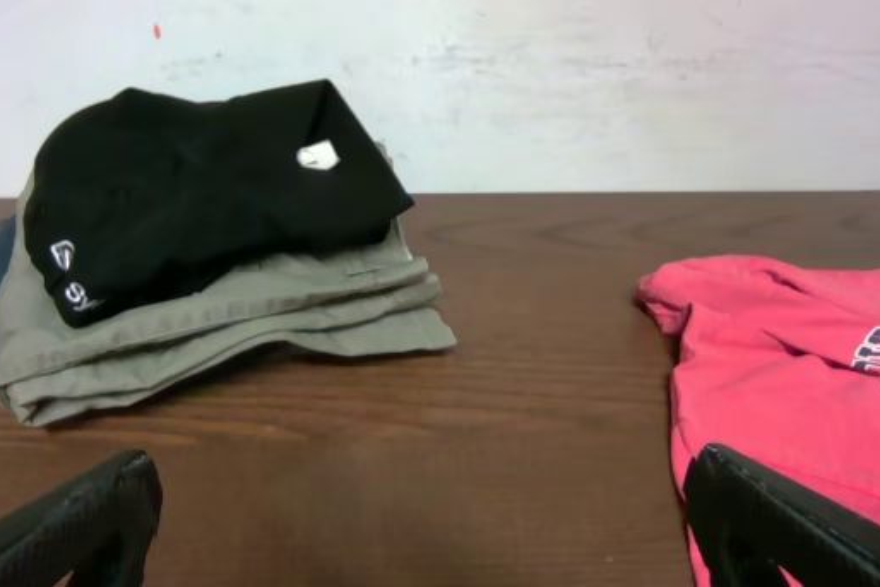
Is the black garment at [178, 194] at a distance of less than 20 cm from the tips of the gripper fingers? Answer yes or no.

No

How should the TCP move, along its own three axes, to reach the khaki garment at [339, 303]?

Left 5.5 cm, down 9.9 cm, forward 24.4 cm

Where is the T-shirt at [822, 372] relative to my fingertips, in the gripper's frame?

Right 26.7 cm, down 14.7 cm, forward 23.5 cm

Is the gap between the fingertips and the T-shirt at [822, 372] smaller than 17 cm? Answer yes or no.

No

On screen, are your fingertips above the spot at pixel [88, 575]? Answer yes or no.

Yes

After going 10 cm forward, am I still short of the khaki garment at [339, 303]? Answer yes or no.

Yes

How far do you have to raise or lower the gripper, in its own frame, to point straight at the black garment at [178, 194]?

Down 2.8 cm

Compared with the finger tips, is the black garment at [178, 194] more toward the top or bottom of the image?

Top

